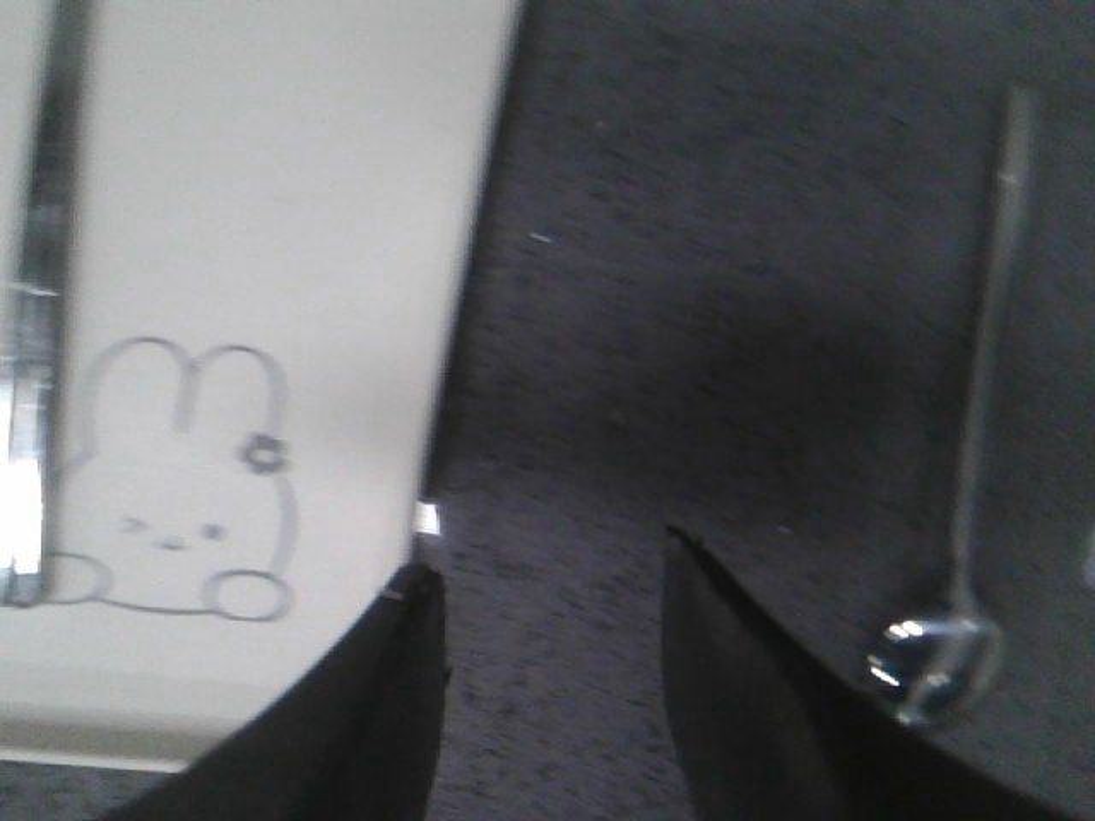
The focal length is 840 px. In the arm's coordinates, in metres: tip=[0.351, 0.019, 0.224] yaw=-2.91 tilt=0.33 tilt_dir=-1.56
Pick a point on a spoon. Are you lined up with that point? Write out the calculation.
Spoon: pixel (933, 662)
Going straight down, the gripper lands at: (529, 495)
Error right in the picture ≈ 0.113 m
Error up in the picture ≈ -0.051 m
Picture right, in the arm's axes = (cos(yaw), sin(yaw)) = (cos(-2.91), sin(-2.91)) = (-0.973, -0.230)
Picture up, in the arm's axes = (-sin(yaw), cos(yaw)) = (0.230, -0.973)
Move = error right × picture right + error up × picture up = 0.113 × (-0.973, -0.230) + (-0.051) × (0.230, -0.973) = (-0.122, 0.024) m
New position = tip + move = (0.351, 0.019) + (-0.122, 0.024) = (0.229, 0.043) m
Distance to move = √((-0.122)² + 0.024²) = 0.124 m
Lined up (within 0.02 m)? 0.124 ≥ 0.02, so no
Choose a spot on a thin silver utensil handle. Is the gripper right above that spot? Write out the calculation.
Thin silver utensil handle: pixel (36, 286)
Going straight down, the gripper lands at: (529, 495)
Error right in the picture ≈ -0.120 m
Error up in the picture ≈ 0.056 m
Picture right, in the arm's axes = (cos(yaw), sin(yaw)) = (cos(-2.91), sin(-2.91)) = (-0.973, -0.230)
Picture up, in the arm's axes = (-sin(yaw), cos(yaw)) = (0.230, -0.973)
Move = error right × picture right + error up × picture up = -0.120 × (-0.973, -0.230) + 0.056 × (0.230, -0.973) = (0.130, -0.027) m
New position = tip + move = (0.351, 0.019) + (0.130, -0.027) = (0.481, -0.008) m
Distance to move = √(0.130² + (-0.027)²) = 0.133 m
Lined up (within 0.02 m)? 0.133 ≥ 0.02, so no
